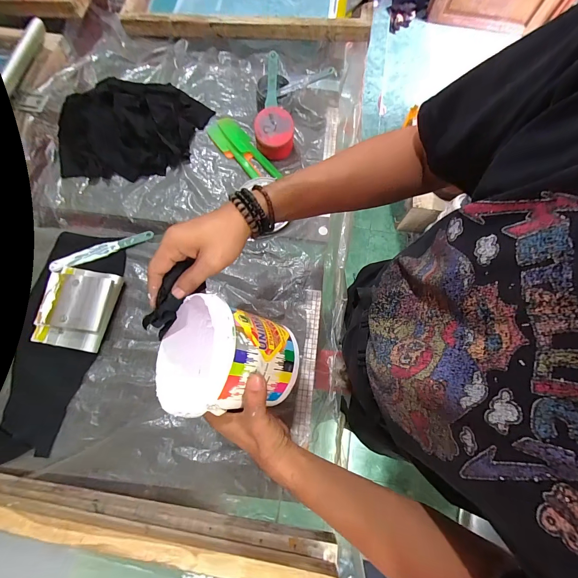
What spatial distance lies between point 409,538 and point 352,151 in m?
0.434

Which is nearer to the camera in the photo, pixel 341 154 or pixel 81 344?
pixel 341 154

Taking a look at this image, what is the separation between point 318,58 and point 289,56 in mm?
85

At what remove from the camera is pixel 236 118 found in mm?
780

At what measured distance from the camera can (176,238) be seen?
31.8 cm

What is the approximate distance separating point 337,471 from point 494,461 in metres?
0.207

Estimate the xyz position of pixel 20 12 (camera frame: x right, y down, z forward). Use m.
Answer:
(-0.720, -0.741, 0.792)

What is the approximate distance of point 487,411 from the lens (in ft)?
0.639

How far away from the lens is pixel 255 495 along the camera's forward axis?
51.4cm

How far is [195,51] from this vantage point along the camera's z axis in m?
0.850

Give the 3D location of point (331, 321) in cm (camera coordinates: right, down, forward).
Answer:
(9.4, 7.1, 64.2)

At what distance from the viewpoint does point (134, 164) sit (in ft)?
2.278

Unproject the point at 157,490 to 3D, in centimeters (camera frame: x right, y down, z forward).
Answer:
(-22.6, 34.6, 50.7)

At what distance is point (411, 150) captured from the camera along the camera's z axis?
368 mm

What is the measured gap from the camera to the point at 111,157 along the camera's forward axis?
0.692m

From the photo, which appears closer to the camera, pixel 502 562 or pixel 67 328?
pixel 502 562

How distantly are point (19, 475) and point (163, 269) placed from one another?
19.66 inches

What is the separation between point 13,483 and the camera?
1.566ft

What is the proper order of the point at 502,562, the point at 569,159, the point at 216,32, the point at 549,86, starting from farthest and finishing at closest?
the point at 216,32 > the point at 502,562 > the point at 549,86 > the point at 569,159

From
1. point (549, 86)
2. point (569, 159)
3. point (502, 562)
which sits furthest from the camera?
point (502, 562)

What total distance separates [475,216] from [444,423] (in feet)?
0.542

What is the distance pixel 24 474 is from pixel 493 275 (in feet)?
2.443

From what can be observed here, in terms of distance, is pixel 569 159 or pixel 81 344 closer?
pixel 569 159
